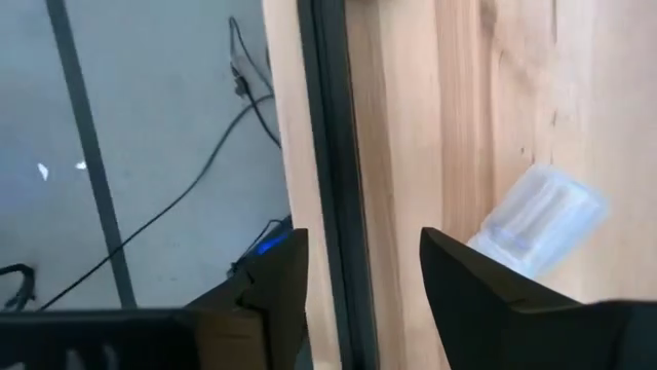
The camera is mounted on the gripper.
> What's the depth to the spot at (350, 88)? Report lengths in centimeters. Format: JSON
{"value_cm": 16.2}
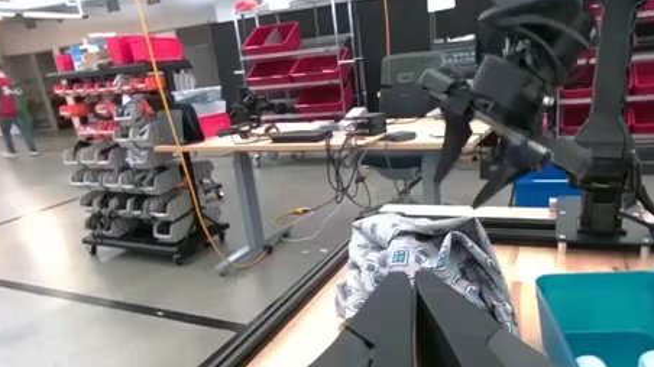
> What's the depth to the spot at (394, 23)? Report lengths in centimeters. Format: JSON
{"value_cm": 466.6}
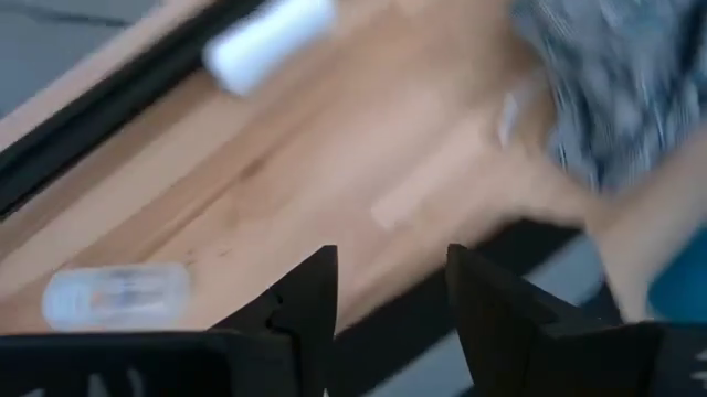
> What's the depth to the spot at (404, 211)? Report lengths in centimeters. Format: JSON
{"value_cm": 24.4}
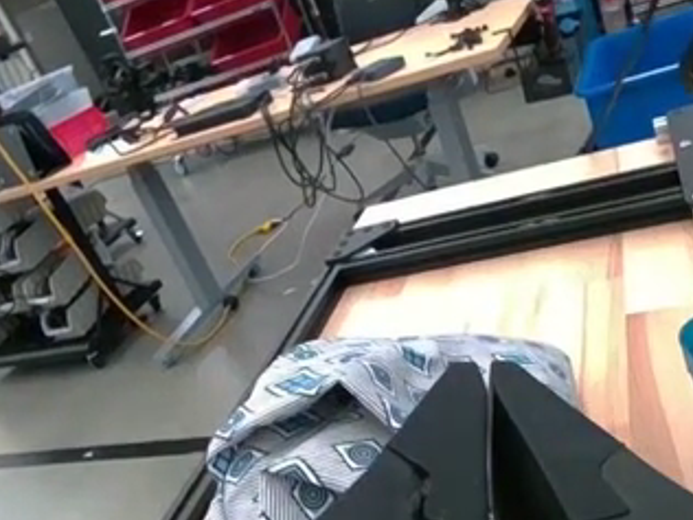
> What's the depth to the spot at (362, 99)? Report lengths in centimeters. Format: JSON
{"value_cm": 180.5}
